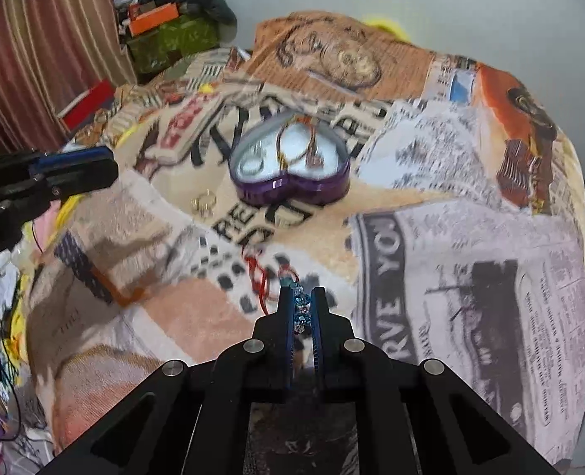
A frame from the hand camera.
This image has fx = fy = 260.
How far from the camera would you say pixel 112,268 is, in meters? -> Depth: 0.181 m.
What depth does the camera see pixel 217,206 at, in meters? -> Around 0.224 m.
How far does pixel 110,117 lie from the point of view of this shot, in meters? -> That's 0.649 m.
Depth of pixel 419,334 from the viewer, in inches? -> 4.9 in or so.
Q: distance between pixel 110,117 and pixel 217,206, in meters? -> Roughly 0.797 m.
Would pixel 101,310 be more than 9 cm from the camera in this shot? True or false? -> true
